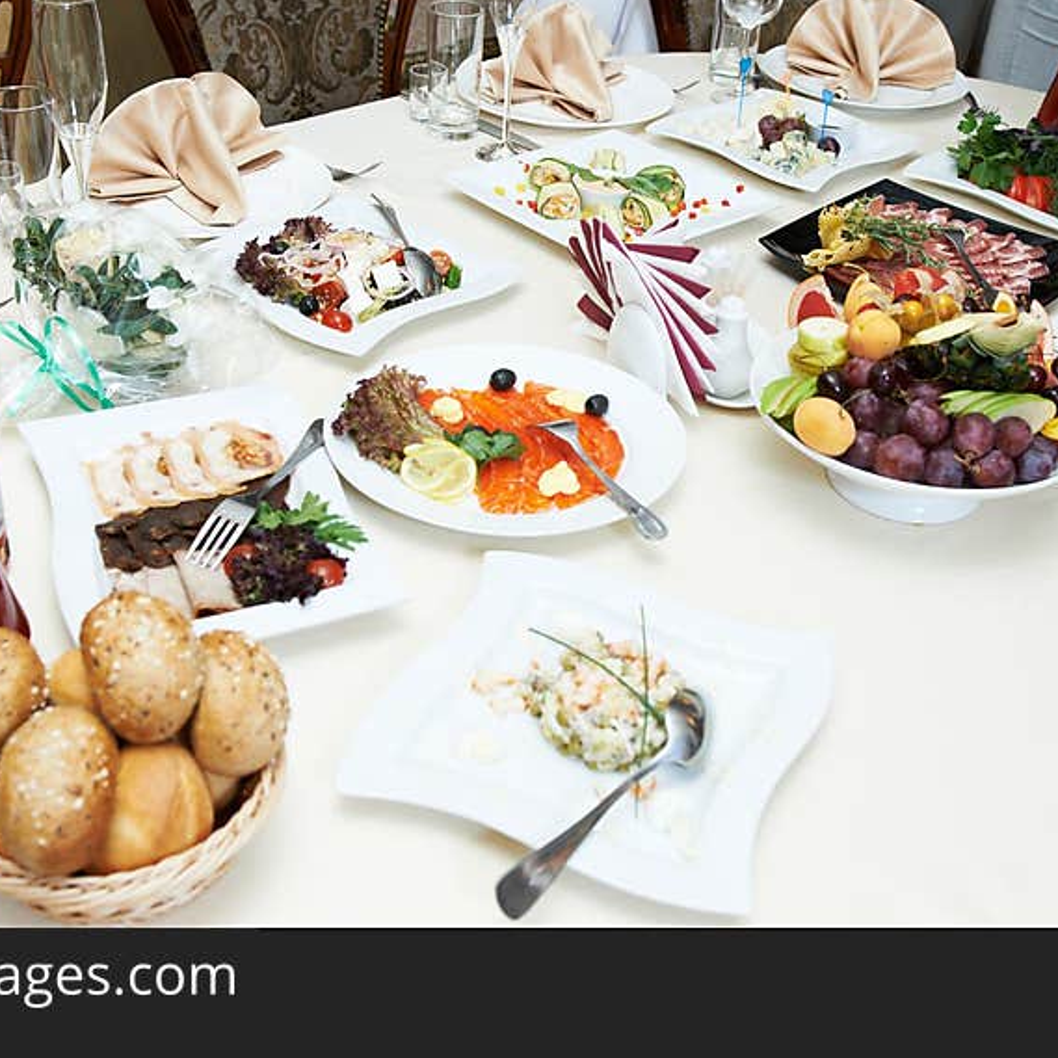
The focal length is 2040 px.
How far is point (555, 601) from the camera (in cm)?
131.2
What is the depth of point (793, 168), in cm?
200.7
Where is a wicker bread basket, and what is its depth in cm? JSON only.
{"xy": [112, 887], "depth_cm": 103.5}
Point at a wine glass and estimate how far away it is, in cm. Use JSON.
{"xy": [510, 4], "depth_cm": 197.2}
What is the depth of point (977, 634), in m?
1.332
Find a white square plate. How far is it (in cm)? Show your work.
Location: (558, 787)
Endpoints: (376, 705), (796, 753)
Span in pixels = √((796 − 376)² + (753 − 705)²) = 423 px
Actual span ≈ 25.0 cm
Distance from the camera = focal length × actual span / span in pixels = 2040 × 25.0 / 423 = 120.6 cm
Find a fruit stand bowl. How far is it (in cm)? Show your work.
Location: (882, 486)
Endpoints: (752, 389), (1038, 493)
Span in pixels = √((1038 − 752)² + (493 − 389)²) = 304 px
Actual span ≈ 21.4 cm
Distance from the camera = focal length × actual span / span in pixels = 2040 × 21.4 / 304 = 143.6 cm
